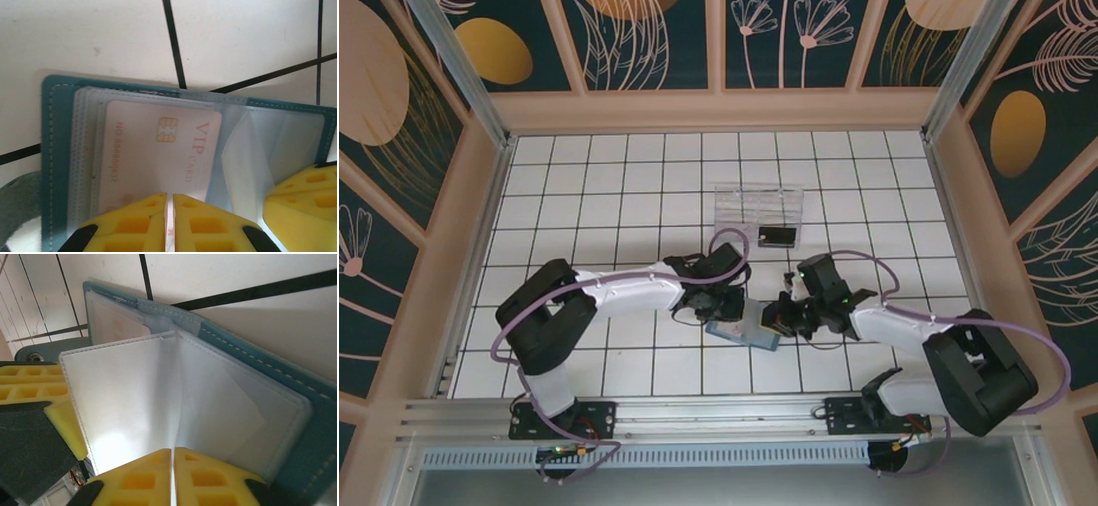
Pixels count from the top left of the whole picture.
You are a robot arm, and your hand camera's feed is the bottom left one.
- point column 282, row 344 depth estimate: 2.6 inches.
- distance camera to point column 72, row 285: 6.2 inches.
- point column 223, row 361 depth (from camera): 2.7 inches.
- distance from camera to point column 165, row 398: 3.5 inches.
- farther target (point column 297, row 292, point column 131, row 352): Point column 131, row 352.
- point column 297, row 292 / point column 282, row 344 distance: 0.6 inches.
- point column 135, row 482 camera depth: 2.8 inches.
